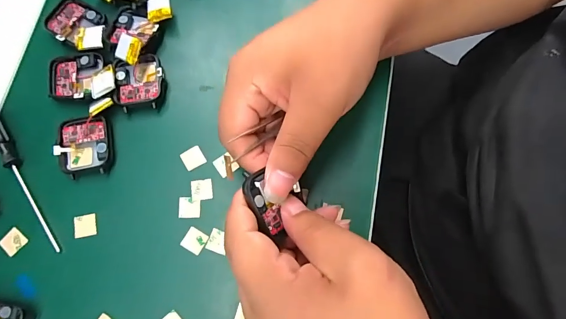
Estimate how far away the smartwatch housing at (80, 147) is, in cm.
25.7
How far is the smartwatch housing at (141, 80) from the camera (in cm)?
27.0
